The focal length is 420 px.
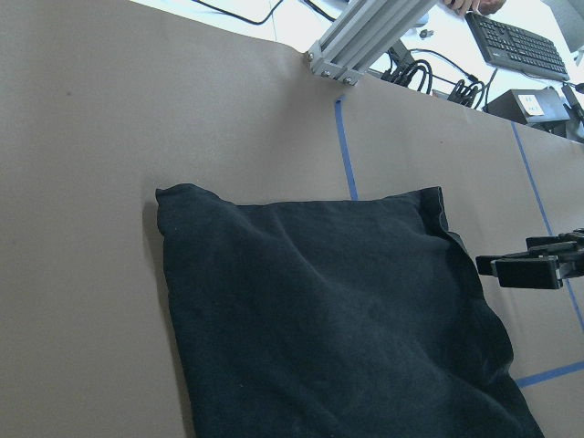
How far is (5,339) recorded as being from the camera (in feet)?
0.838

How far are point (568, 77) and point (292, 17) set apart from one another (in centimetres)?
99.0

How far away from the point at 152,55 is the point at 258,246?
0.662 ft

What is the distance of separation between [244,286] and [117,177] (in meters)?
0.131

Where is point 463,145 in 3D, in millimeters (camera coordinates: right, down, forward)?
(249, -111, 620)

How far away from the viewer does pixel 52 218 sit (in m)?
0.294

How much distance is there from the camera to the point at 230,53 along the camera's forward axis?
1.434 ft

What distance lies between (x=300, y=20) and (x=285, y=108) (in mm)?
318

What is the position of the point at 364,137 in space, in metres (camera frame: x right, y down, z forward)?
(0.086, -0.101, 0.508)

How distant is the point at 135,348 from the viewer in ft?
0.967

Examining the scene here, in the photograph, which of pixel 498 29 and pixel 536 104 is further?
pixel 498 29

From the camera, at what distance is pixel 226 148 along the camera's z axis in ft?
1.300

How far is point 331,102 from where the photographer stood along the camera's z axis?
496 millimetres

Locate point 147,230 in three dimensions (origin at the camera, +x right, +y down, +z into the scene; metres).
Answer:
(-0.113, 0.007, 0.331)

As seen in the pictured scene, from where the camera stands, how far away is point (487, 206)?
0.600m

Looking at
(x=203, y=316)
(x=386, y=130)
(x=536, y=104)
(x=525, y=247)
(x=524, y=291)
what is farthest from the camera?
(x=536, y=104)

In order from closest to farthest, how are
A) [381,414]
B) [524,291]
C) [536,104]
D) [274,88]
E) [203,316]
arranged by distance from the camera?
1. [203,316]
2. [381,414]
3. [274,88]
4. [524,291]
5. [536,104]

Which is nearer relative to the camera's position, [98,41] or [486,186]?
[98,41]

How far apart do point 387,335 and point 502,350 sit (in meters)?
0.161

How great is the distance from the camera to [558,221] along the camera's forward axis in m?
0.699

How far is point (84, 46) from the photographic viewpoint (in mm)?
353

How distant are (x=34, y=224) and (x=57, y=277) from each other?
4.0cm

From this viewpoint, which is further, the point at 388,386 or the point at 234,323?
the point at 388,386
